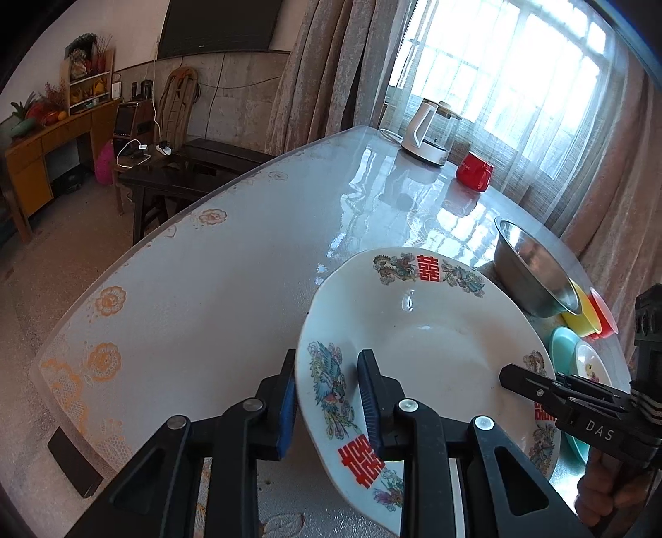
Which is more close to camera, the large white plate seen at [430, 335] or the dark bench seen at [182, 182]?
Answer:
the large white plate
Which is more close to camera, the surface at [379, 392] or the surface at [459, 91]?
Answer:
the surface at [379, 392]
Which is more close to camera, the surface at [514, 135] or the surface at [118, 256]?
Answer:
the surface at [514, 135]
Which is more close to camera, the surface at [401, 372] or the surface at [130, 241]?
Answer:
the surface at [401, 372]
